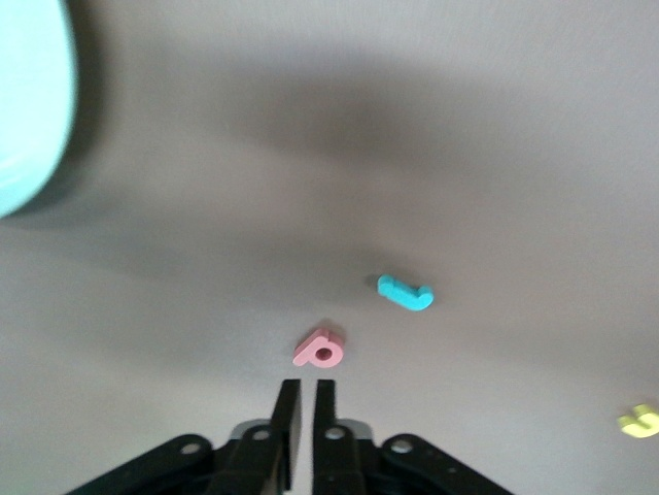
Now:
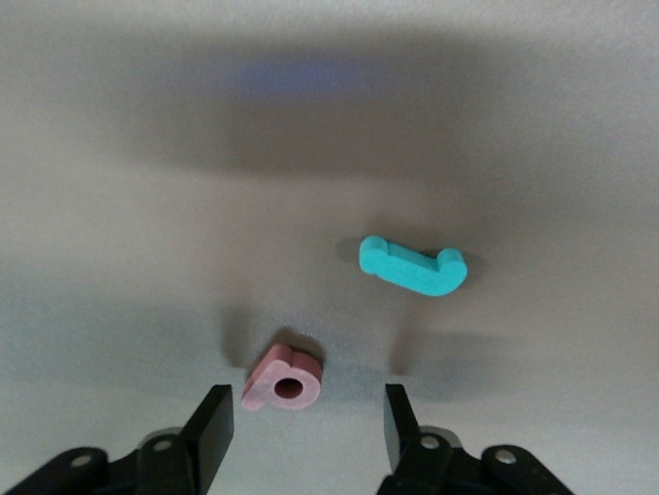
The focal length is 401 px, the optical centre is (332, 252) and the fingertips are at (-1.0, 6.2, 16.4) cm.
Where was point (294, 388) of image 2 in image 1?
[327, 354]
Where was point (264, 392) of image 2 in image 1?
[308, 355]
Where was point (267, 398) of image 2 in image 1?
[309, 359]
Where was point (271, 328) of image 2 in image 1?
[318, 318]
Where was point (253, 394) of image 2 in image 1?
[302, 356]
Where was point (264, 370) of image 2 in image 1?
[310, 342]
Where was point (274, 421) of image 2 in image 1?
[312, 373]
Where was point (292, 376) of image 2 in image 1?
[327, 347]
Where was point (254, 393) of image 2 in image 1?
[302, 355]
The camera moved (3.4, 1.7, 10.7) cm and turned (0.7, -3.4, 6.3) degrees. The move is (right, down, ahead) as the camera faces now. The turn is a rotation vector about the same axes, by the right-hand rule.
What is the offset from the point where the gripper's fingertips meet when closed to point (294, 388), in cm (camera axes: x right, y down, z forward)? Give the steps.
In image 1: (327, 354)
Lens distortion: small
Corrected for the turn = (327, 354) rotated by (-0.7, 3.4, -6.3) degrees = (362, 358)
Shift in x = 362 - 294 = 68 px
Pixels from centre = 362 - 332 = 30 px
Depth = (focal length × move right - pixels from centre × move ahead) / shift = (401 × 3.4 - 30 × 10.7) / 68 = (1363.4 - 321) / 68 = 1042.4 / 68 = 15.3 cm
Right of the camera = (x - centre x) × depth / focal length = (294 - 332) × 15.3 / 401 = -1.4 cm
Down from the camera = (y - centre y) × depth / focal length = (388 - 252) × 15.3 / 401 = 5.2 cm
From the fingertips = (right, down, depth) - fingertips = (-1.4, 5.2, 15.3) - (-1.0, 6.2, 16.4) = (-0.4, -1.0, -1.1) cm
Would the fingertips close on that exact spot? maybe
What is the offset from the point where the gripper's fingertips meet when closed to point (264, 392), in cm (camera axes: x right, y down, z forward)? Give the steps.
In image 1: (308, 355)
Lens distortion: small
Corrected for the turn = (308, 355) rotated by (-0.7, 3.4, -6.3) degrees = (343, 361)
Shift in x = 343 - 264 = 79 px
Pixels from centre = 343 - 332 = 11 px
Depth = (focal length × move right - pixels from centre × move ahead) / shift = (401 × 3.4 - 11 × 10.7) / 79 = (1363.4 - 117.7) / 79 = 1245.7 / 79 = 15.8 cm
Right of the camera = (x - centre x) × depth / focal length = (264 - 332) × 15.8 / 401 = -2.7 cm
Down from the camera = (y - centre y) × depth / focal length = (392 - 252) × 15.8 / 401 = 5.5 cm
From the fingertips = (right, down, depth) - fingertips = (-2.7, 5.5, 15.8) - (-1.0, 6.2, 16.4) = (-1.7, -0.7, -0.6) cm
Would the fingertips close on that exact spot? yes
